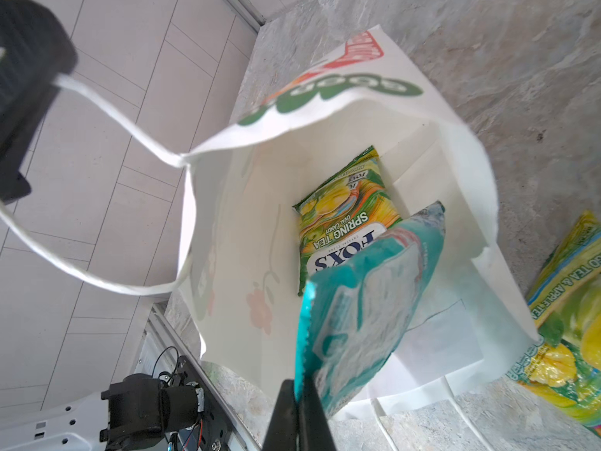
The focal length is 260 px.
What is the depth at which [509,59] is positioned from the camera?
11.13 inches

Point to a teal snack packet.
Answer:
(365,295)

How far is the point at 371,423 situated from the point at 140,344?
648 millimetres

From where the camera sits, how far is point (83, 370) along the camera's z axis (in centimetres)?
59.7

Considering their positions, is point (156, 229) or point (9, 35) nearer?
point (9, 35)

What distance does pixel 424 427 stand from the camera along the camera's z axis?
0.24 meters

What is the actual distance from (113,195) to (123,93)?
20.0 cm

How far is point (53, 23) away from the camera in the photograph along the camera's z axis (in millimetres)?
90

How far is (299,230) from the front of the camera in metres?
0.34

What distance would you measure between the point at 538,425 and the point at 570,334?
7.6 cm

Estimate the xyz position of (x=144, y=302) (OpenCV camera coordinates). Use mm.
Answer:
(-407, 190, 666)

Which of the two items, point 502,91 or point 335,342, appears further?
point 502,91

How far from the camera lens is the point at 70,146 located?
522mm

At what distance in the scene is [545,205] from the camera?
230mm

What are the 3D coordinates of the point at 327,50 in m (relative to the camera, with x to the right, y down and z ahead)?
(0.046, -0.284, 0.480)

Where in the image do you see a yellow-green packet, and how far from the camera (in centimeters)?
[340,211], 29.9 centimeters

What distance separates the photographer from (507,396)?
0.21m

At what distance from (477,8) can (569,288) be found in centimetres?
30.4

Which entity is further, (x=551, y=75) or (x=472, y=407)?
(x=551, y=75)
